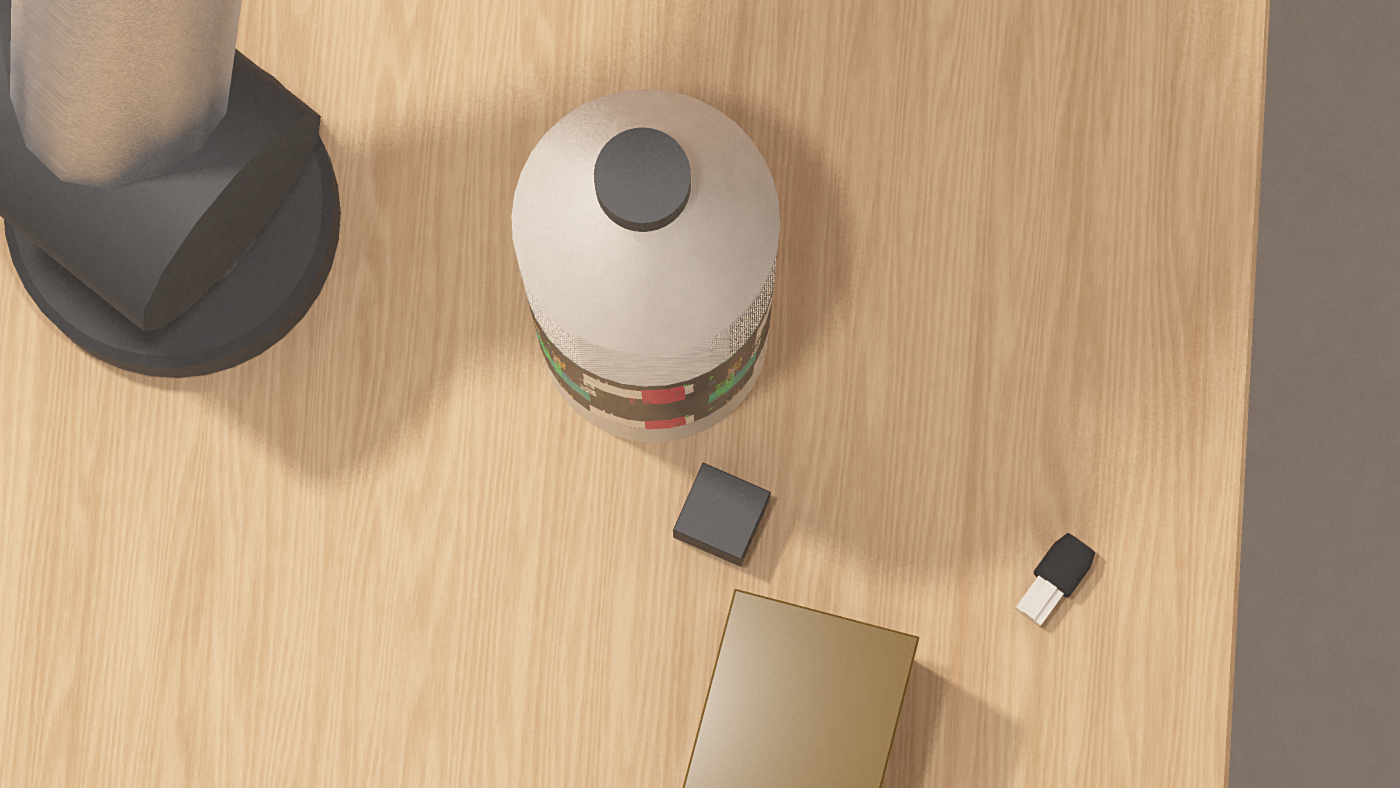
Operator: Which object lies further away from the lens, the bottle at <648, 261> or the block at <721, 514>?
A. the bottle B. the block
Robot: B.
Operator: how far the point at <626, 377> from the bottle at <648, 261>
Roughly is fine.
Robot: 0.1 m
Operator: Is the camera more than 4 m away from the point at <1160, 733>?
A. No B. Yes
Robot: A.
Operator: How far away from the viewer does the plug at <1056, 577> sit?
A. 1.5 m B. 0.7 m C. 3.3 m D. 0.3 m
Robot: A.
